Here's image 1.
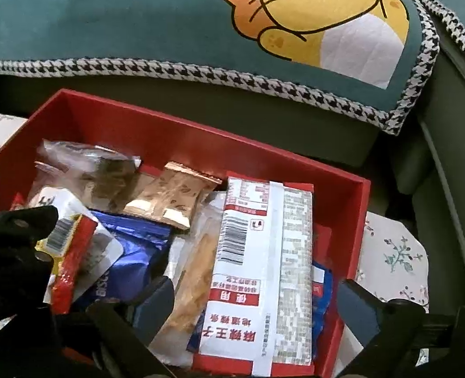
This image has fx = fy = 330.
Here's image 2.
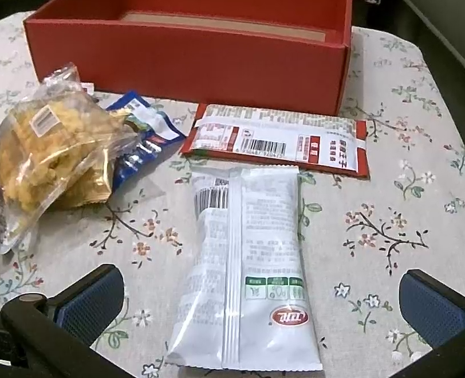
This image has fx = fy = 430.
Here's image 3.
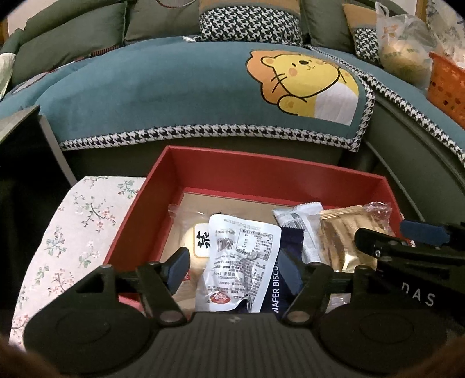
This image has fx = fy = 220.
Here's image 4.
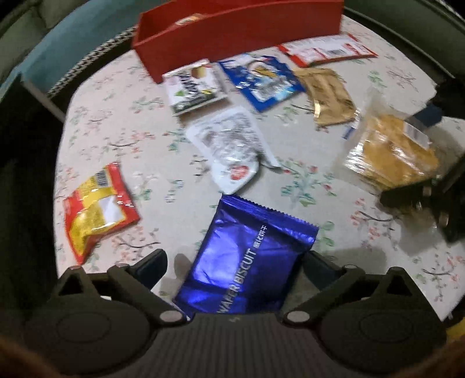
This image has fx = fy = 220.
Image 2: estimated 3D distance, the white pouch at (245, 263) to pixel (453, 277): 13 cm
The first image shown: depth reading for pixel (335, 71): 37 cm
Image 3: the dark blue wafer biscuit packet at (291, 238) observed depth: 20 cm
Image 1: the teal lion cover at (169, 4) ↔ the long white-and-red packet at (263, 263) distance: 32 cm
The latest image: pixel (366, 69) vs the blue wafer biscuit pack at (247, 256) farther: pixel (366, 69)
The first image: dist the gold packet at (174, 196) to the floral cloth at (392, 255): 19 cm
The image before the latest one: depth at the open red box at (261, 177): 26 cm
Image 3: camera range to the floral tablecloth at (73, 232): 24 cm
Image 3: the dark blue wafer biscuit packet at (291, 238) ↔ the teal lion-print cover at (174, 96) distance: 30 cm
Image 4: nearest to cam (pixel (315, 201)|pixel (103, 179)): pixel (315, 201)
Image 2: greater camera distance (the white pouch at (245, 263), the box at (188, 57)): the box
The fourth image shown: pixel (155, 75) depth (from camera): 23 cm
